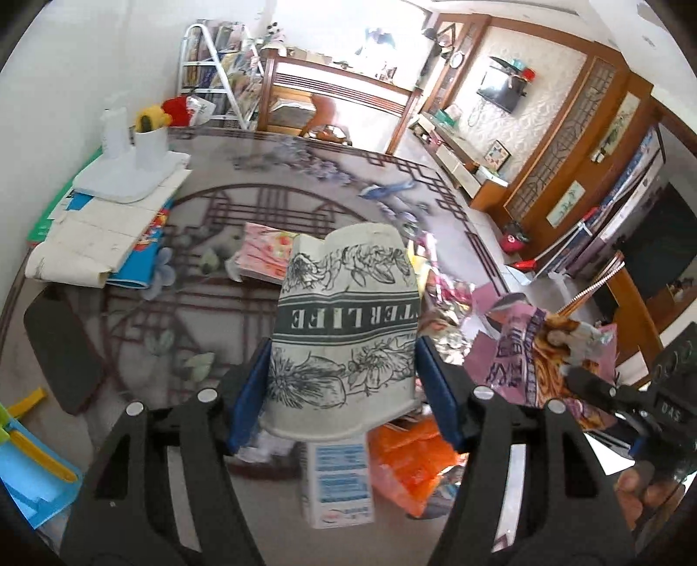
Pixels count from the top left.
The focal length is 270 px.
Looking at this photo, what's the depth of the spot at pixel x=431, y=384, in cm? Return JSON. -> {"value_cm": 9.1}
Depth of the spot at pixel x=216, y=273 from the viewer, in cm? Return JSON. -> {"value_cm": 29.8}
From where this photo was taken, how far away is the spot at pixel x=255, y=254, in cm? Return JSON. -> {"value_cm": 29.3}
